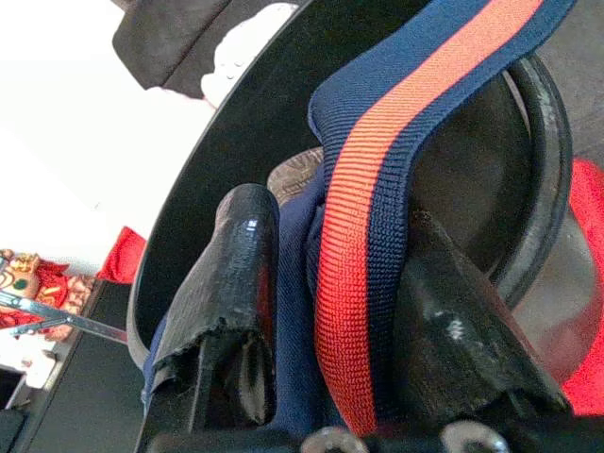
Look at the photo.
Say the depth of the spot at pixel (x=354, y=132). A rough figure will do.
3 in
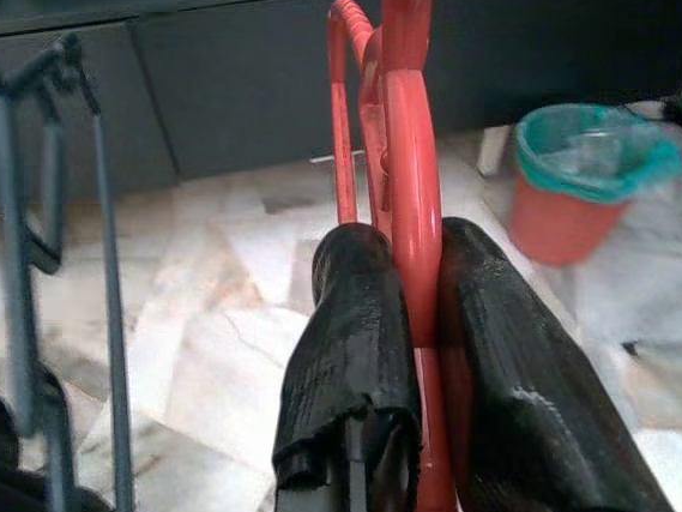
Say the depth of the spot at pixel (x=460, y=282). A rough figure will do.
3 in
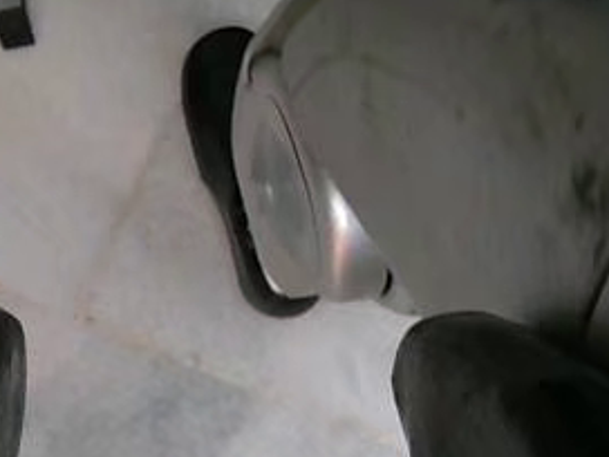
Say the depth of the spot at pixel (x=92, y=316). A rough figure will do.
24 in
